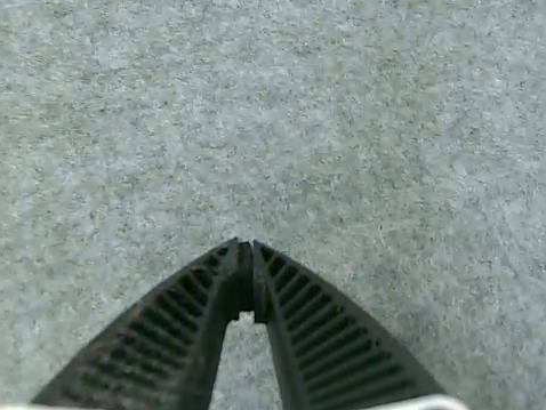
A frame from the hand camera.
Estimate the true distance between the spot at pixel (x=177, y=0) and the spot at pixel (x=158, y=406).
Roughly 19.7 centimetres
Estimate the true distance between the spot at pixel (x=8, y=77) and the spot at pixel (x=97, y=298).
Roughly 10.3 centimetres
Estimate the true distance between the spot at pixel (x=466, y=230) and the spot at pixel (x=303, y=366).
Roughly 13.2 centimetres
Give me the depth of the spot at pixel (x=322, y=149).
Roughly 21.3 centimetres
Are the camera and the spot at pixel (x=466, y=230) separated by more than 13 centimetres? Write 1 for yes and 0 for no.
1
